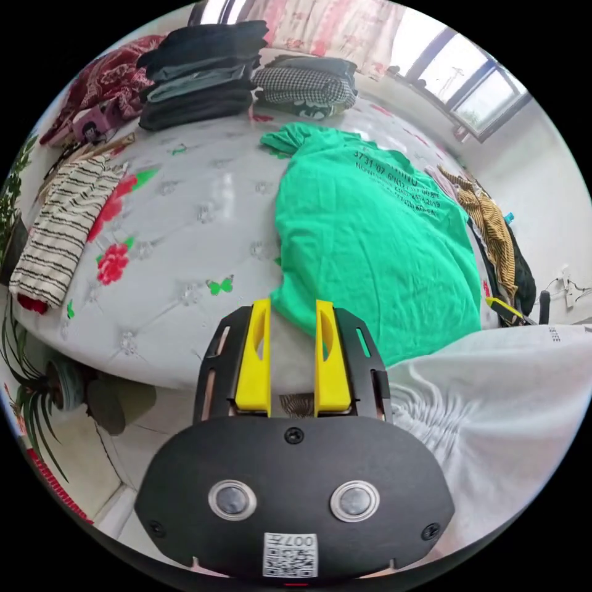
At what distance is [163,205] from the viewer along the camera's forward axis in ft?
0.738

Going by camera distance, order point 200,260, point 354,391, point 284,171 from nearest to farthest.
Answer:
point 354,391, point 200,260, point 284,171

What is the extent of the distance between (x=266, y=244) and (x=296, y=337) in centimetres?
14.4

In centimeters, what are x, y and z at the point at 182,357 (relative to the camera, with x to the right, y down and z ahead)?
(-14.7, 7.2, 18.5)

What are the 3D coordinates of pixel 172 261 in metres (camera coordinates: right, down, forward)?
(-0.184, -0.058, 0.211)

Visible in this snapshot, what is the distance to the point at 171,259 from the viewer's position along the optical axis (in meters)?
0.211

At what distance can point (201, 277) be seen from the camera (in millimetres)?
216

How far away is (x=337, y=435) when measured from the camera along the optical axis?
1.80 inches

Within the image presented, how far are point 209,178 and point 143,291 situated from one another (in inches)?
9.30

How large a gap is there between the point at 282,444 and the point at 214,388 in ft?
0.126

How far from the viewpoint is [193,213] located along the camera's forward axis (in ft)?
0.775

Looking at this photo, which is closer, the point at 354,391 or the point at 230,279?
the point at 354,391

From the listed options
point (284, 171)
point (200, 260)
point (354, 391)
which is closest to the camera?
point (354, 391)

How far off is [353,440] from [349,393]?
0.074ft

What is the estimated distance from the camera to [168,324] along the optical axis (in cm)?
18.8

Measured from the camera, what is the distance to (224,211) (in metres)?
0.249

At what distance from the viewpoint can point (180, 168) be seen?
24.8cm

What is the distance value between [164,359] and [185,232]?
18.9 cm

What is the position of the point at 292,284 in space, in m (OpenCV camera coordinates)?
(-0.007, -0.021, 0.227)

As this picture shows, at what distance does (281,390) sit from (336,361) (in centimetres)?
15.8

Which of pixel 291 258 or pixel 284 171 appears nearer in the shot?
pixel 291 258

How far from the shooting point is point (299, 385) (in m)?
0.210

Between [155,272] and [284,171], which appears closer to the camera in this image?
[155,272]
